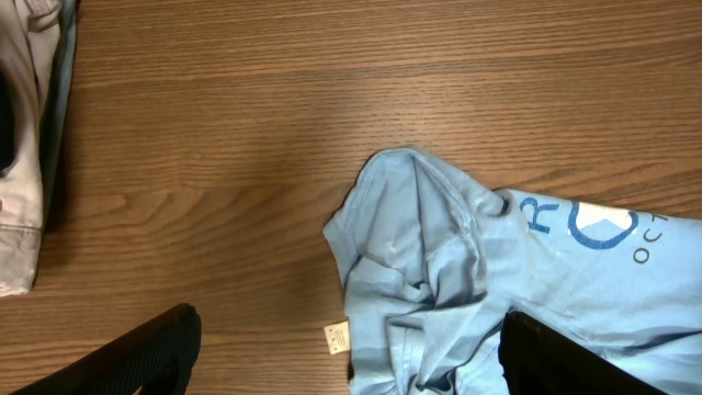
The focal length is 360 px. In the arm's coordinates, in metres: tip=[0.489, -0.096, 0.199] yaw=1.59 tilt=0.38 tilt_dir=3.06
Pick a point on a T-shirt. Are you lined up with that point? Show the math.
T-shirt: pixel (459, 252)
Where the gripper would land: (341, 220)
Error right in the image ~ 0.093 m
Error up in the image ~ -0.023 m
Image right, in the arm's axes = (cos(yaw), sin(yaw)) = (cos(1.59), sin(1.59)) = (-0.019, 1.000)
Image up, in the arm's axes = (-sin(yaw), cos(yaw)) = (-1.000, -0.019)
Move = error right * image right + error up * image up = 0.093 * (-0.019, 1.000) + (-0.023) * (-1.000, -0.019) = (0.021, 0.093) m
New position = tip + move = (0.489, -0.096) + (0.021, 0.093) = (0.510, -0.003) m
Distance to move = sqrt(0.021**2 + 0.093**2) = 0.095 m
Lined up (within 0.02 m)? 0.095 >= 0.02, so no
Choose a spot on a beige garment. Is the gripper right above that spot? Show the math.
Beige garment: pixel (37, 49)
Where the gripper would land: (341, 220)
Error right in the image ~ -0.213 m
Error up in the image ~ 0.123 m
Image right, in the arm's axes = (cos(yaw), sin(yaw)) = (cos(1.59), sin(1.59)) = (-0.019, 1.000)
Image up, in the arm's axes = (-sin(yaw), cos(yaw)) = (-1.000, -0.019)
Move = error right * image right + error up * image up = -0.213 * (-0.019, 1.000) + 0.123 * (-1.000, -0.019) = (-0.119, -0.215) m
New position = tip + move = (0.489, -0.096) + (-0.119, -0.215) = (0.370, -0.311) m
Distance to move = sqrt((-0.119)**2 + (-0.215)**2) = 0.246 m
Lined up (within 0.02 m)? 0.246 >= 0.02, so no
